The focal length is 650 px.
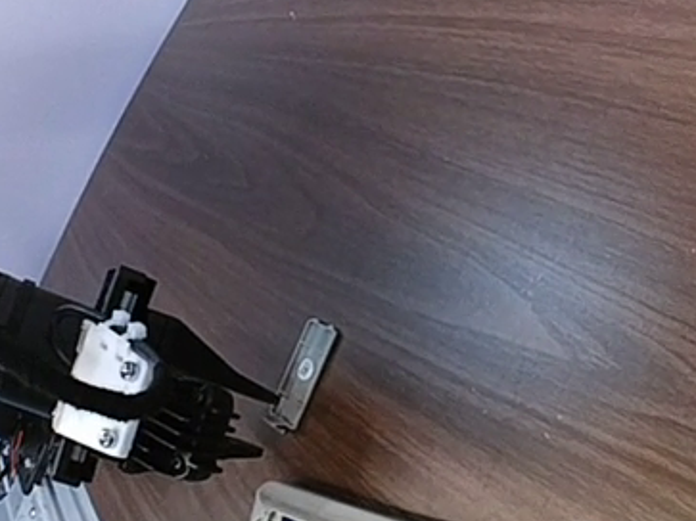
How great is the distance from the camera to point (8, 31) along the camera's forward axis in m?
0.65

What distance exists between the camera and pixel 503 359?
256mm

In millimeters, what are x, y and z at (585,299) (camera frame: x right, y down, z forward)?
(91, 16, 239)

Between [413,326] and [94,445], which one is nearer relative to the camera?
[94,445]

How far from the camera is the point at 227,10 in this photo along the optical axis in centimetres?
60.3

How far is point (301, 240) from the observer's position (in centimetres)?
37.8

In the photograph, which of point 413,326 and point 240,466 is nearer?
point 413,326

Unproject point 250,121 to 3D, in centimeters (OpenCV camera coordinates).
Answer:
(-7.3, -10.4, 47.7)

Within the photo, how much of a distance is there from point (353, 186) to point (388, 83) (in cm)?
6.8

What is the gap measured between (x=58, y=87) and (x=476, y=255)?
0.61 m

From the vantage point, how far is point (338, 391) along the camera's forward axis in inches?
12.37

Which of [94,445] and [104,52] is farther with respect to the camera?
[104,52]

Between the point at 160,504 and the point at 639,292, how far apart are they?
315mm

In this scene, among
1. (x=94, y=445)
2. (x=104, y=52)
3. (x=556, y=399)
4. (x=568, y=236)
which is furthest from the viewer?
(x=104, y=52)

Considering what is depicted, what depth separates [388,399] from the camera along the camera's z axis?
290 mm

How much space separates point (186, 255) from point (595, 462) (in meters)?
0.34

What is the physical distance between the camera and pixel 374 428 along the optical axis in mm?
290

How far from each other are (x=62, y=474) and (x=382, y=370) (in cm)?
15.3

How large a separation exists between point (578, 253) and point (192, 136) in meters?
0.38

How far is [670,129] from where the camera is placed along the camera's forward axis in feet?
0.77

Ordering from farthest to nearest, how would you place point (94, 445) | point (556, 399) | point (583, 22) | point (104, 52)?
point (104, 52) > point (583, 22) > point (556, 399) > point (94, 445)

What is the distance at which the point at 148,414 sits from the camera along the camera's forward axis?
0.20 metres

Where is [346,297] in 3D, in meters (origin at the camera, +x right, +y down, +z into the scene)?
(-0.001, 0.019, 0.334)
